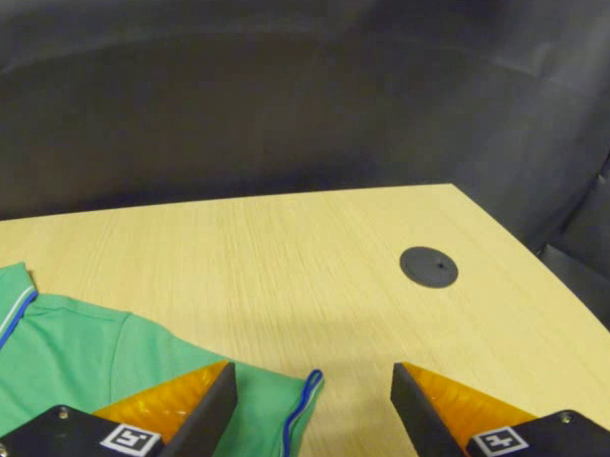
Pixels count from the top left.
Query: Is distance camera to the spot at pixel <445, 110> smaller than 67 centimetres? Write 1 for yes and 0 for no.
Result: 1
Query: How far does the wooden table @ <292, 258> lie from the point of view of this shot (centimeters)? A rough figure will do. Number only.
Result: 26
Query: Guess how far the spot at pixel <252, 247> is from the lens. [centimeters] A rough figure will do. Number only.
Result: 26
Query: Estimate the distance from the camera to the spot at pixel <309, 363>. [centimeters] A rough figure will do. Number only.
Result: 18
